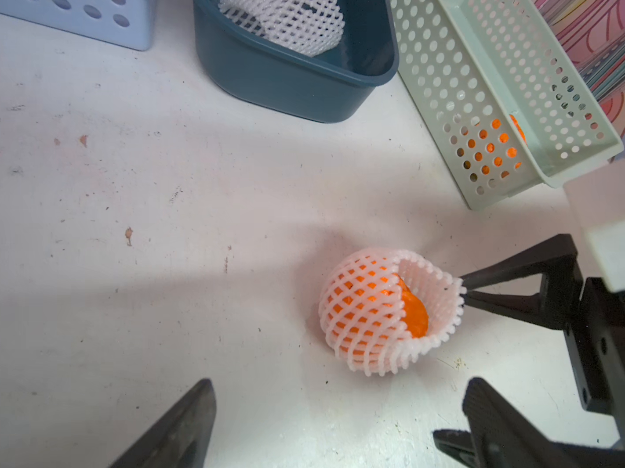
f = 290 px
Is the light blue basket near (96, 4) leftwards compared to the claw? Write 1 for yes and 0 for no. 1
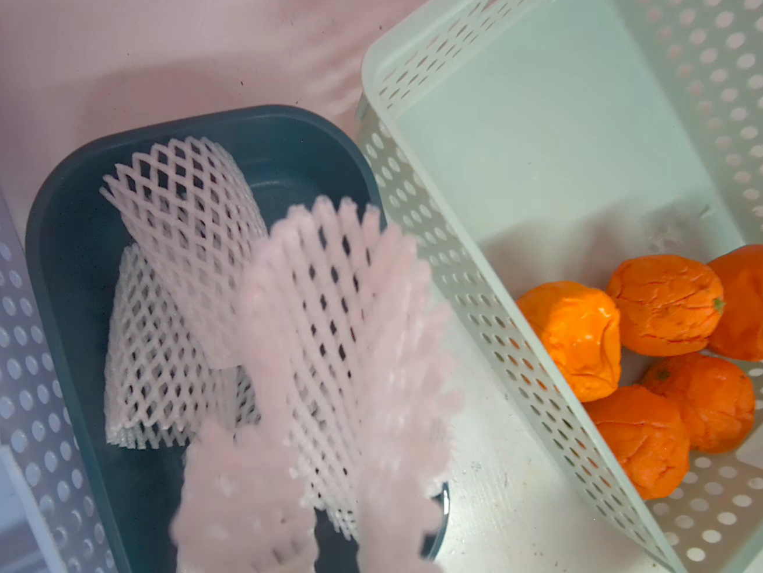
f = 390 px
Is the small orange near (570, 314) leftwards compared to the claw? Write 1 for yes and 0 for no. 0
